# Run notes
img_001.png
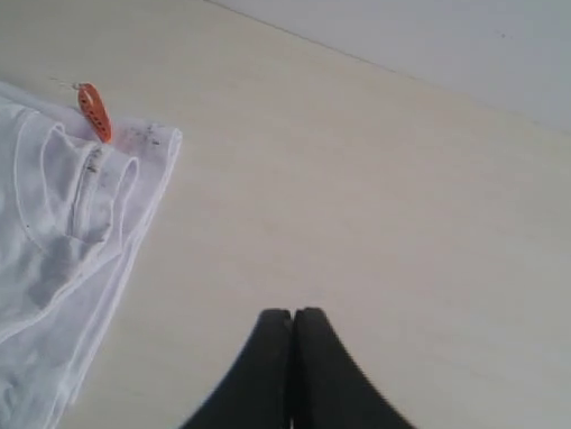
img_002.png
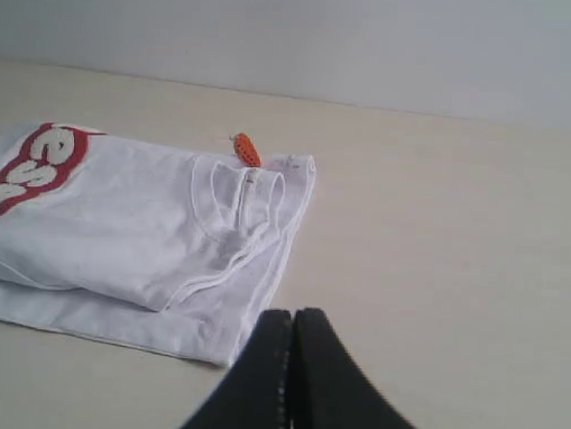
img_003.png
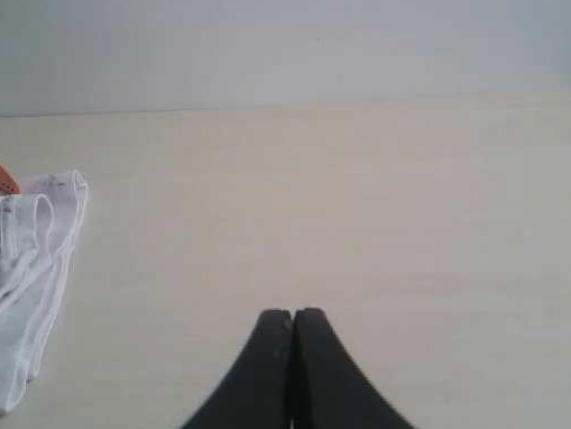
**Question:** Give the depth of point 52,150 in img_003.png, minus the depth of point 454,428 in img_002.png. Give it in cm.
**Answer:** 26.1 centimeters

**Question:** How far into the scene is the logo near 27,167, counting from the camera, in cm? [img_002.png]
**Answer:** 49.8 centimeters

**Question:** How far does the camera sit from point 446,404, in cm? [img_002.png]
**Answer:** 32.5 centimeters

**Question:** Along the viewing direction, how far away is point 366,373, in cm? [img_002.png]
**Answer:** 34.2 centimeters

